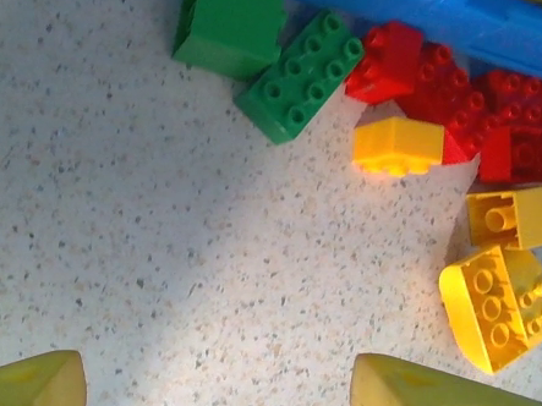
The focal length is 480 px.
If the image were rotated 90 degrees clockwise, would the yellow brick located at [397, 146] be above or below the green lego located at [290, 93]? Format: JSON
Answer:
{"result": "below"}
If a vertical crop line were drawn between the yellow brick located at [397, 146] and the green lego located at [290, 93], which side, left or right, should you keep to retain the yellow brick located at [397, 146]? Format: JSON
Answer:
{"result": "right"}
